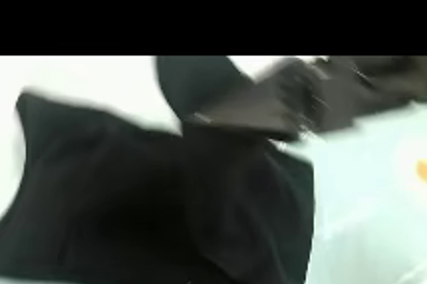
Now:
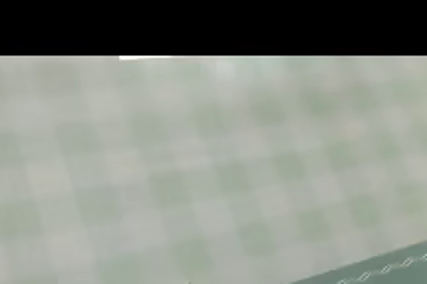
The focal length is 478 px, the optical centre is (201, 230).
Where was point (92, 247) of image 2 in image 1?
out of view
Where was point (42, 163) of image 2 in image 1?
out of view
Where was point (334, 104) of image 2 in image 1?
out of view
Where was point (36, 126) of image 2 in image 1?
out of view
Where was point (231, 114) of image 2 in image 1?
out of view
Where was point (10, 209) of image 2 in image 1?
out of view
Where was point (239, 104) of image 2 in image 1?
out of view
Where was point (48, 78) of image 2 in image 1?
out of view
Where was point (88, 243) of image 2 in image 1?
out of view
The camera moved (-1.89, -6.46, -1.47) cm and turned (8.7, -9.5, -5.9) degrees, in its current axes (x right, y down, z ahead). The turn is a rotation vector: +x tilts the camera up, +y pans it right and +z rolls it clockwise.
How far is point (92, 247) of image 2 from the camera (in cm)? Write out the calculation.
In image 1: out of view, so can't triangulate
Depth by eye ≈ 47.0 cm
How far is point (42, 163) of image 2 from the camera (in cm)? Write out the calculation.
In image 1: out of view, so can't triangulate
Depth by eye ≈ 48.1 cm
